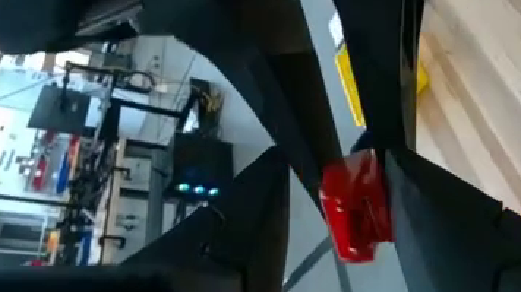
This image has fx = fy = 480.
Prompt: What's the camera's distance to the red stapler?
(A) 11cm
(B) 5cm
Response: A

